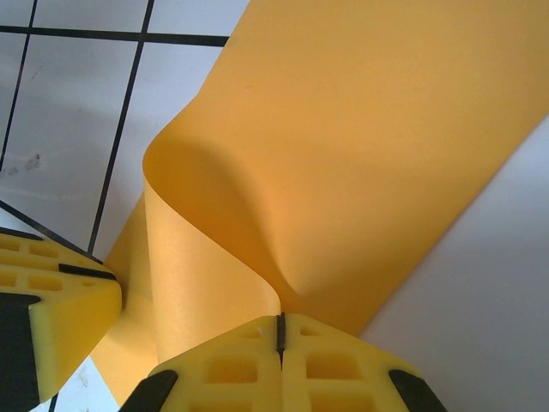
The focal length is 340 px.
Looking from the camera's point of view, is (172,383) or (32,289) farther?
(32,289)

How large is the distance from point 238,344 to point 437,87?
80mm

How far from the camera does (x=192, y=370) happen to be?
6.4 cm

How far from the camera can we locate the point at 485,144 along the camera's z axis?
0.08m

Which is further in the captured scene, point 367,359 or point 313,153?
point 313,153

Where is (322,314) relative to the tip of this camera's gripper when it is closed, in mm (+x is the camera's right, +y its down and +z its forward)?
(12, -4, 4)

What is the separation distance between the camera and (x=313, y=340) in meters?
0.07

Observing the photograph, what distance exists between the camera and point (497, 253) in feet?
0.26

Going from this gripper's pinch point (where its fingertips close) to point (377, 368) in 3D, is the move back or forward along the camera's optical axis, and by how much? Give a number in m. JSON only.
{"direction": "back", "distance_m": 0.030}

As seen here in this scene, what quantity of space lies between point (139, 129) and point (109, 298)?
0.226 feet

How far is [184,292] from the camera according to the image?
0.11 metres

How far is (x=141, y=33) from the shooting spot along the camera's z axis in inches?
5.70

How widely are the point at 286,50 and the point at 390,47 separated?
0.109ft

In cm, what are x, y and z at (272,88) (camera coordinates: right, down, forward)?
(-0.1, -4.0, 11.1)

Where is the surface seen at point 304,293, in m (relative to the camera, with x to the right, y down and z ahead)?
(0.009, 0.024, 0.100)

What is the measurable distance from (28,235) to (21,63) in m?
0.12

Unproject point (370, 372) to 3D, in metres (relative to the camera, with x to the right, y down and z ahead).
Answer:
(0.018, 0.030, 0.062)

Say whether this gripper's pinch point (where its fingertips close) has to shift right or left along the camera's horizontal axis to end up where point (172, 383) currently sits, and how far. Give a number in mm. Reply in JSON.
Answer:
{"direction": "left", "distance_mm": 20}

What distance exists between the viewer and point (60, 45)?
0.18 meters

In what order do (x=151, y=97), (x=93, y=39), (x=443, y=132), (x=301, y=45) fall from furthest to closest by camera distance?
(x=93, y=39)
(x=151, y=97)
(x=301, y=45)
(x=443, y=132)

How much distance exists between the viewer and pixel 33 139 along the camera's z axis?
183 millimetres

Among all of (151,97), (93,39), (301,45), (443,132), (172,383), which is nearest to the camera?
(172,383)

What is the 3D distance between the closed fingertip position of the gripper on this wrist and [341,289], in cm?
2.1

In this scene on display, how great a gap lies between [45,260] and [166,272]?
0.05 m

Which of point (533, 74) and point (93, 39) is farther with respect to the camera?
point (93, 39)

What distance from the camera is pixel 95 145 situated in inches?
6.12

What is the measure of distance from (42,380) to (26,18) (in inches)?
7.88
